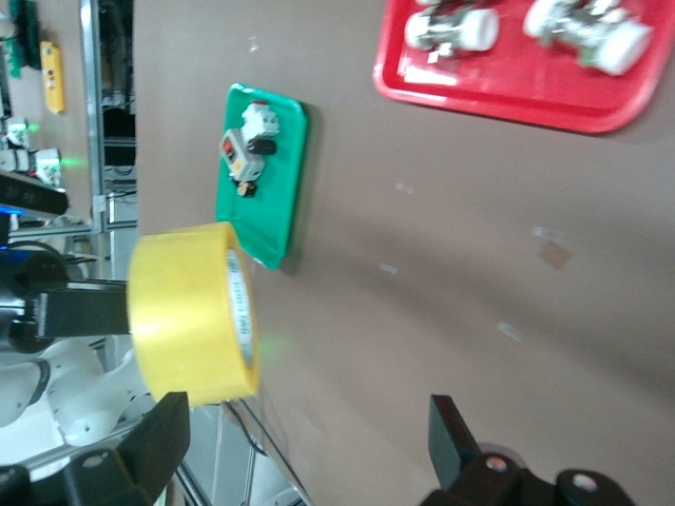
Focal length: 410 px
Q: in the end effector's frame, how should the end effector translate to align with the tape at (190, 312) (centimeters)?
7 to the left, 2 up
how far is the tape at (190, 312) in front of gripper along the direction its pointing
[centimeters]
5
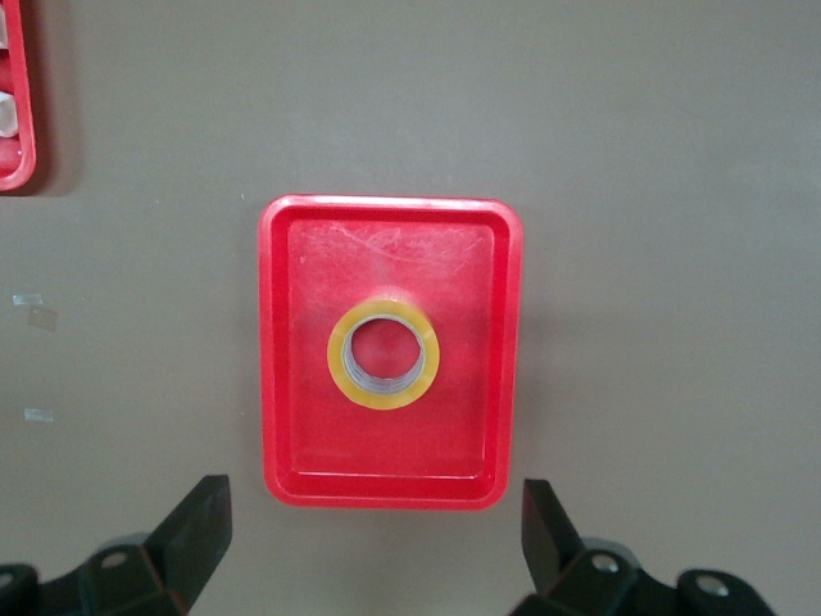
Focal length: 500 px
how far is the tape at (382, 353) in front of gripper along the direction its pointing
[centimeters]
38
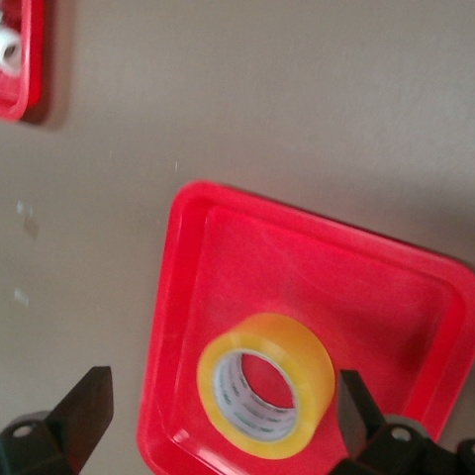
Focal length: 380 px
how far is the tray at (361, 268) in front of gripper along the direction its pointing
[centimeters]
14
